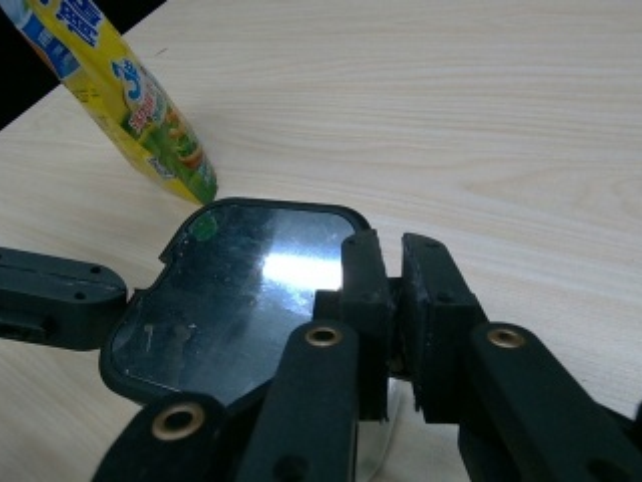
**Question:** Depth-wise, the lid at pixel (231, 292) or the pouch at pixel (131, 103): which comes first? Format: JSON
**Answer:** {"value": "lid"}

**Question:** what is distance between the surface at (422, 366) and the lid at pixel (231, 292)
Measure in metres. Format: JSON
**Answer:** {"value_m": 0.057}

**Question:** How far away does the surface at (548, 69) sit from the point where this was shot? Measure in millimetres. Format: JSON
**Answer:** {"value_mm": 290}

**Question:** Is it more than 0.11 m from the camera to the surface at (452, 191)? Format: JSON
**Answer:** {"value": true}

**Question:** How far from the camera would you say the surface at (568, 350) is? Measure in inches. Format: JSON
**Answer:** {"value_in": 6.9}

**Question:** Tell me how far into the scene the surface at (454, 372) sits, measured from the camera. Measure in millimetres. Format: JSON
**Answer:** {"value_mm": 75}

